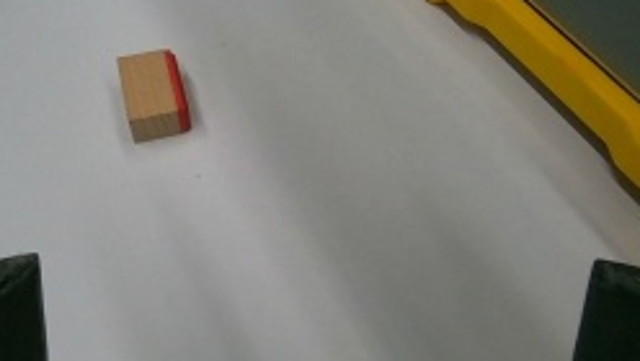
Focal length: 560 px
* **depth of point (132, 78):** 230 millimeters
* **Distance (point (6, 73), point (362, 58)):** 163 millimeters
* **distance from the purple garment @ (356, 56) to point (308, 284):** no purple garment in view
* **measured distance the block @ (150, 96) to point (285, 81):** 62 millimeters
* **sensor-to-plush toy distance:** not in the image
